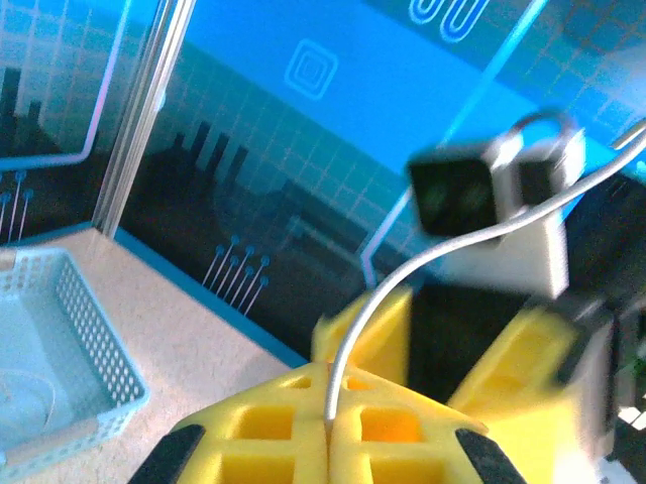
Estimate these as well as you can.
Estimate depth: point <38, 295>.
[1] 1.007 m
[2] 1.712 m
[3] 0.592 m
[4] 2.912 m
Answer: 3
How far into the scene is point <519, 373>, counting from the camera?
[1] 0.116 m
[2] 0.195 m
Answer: 1
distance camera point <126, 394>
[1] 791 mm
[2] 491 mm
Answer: 2
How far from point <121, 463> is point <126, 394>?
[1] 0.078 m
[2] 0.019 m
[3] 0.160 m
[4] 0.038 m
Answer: 1
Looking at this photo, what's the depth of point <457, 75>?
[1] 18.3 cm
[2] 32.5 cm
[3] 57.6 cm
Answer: 3
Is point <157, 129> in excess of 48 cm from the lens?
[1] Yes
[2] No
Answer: 1
